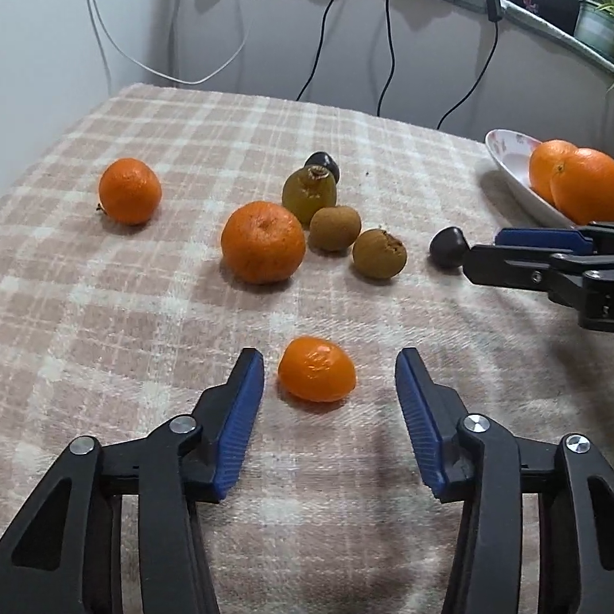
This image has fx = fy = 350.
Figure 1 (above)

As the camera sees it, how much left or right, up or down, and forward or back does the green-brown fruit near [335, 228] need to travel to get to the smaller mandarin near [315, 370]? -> left: 0.8 cm, down: 5.6 cm, back: 6.3 cm
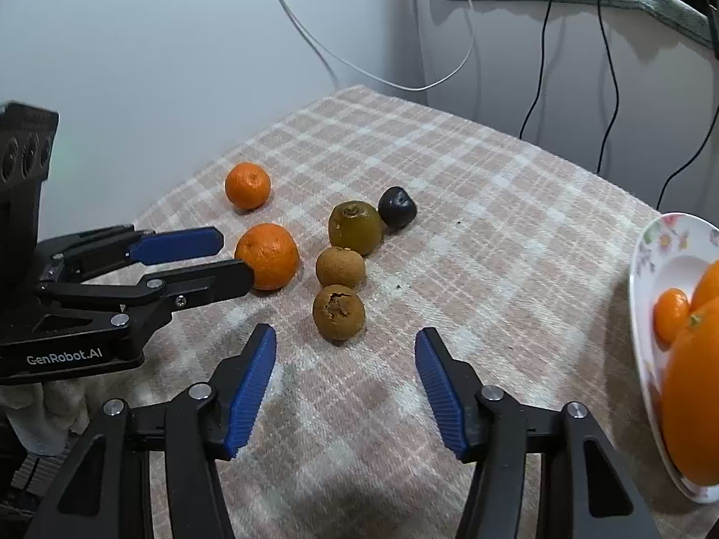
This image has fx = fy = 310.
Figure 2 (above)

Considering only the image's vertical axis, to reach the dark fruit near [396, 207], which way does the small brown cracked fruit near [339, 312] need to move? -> up
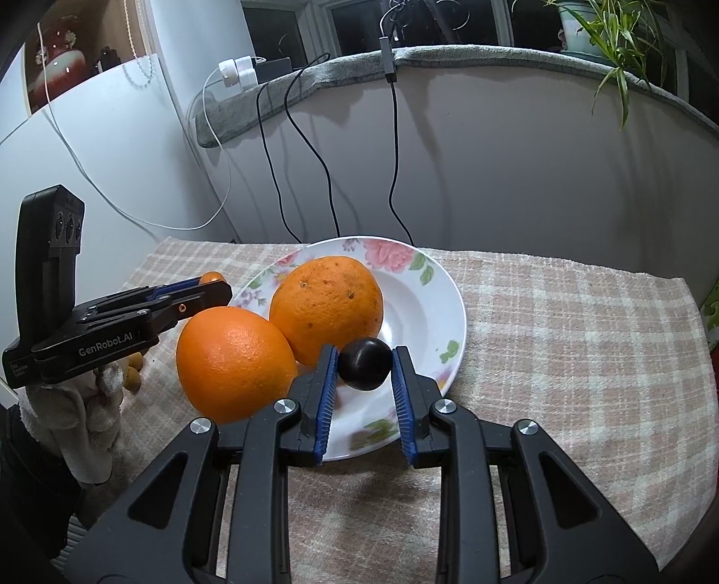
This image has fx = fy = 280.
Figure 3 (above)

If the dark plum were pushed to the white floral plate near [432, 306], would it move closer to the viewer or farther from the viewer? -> farther
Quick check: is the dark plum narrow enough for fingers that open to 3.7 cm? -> yes
